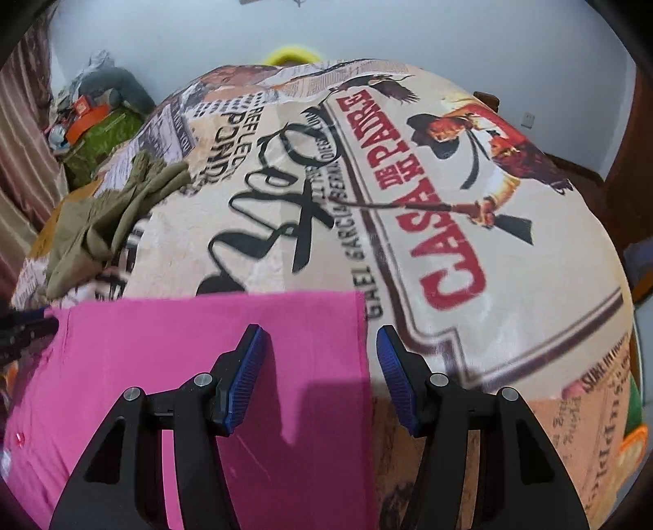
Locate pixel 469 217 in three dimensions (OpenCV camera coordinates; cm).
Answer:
(9.8, -3.4, 14.1)

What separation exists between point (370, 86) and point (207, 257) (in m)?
0.256

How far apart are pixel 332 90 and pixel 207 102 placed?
225 mm

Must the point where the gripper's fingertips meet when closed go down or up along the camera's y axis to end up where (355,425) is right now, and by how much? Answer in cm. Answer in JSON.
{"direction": "down", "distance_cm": 3.3}

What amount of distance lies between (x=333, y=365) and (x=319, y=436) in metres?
0.035

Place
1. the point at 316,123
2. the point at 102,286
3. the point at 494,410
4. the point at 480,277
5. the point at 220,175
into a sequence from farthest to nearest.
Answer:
the point at 220,175 > the point at 316,123 > the point at 102,286 > the point at 480,277 > the point at 494,410

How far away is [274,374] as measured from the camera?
11.0 cm

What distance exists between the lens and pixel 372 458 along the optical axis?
3.59 inches

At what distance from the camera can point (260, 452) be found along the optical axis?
9.2 cm

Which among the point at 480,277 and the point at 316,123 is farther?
the point at 316,123

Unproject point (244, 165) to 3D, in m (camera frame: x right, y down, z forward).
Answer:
(-0.081, -0.114, 0.249)

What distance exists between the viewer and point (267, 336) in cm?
11.8

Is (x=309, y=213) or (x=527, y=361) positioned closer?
(x=527, y=361)

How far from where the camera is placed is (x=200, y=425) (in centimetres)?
5.5

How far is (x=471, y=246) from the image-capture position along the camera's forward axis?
0.131m

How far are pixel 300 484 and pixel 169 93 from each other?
167.4cm

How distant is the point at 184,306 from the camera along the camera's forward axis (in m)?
0.137

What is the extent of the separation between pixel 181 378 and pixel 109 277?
12.3 cm

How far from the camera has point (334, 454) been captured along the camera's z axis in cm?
9.0

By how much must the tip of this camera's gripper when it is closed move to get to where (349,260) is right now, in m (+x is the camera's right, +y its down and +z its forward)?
(0.016, -0.042, 0.015)

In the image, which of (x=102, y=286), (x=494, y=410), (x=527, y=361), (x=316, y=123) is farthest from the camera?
(x=316, y=123)

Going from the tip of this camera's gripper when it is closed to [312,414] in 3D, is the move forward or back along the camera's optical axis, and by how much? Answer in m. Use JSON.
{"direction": "back", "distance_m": 0.029}

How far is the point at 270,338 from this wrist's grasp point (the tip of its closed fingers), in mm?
27

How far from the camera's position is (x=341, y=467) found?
0.087m

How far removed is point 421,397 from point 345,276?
0.080 m

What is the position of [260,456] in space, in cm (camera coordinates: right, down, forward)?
(-2.7, 8.6, 9.1)
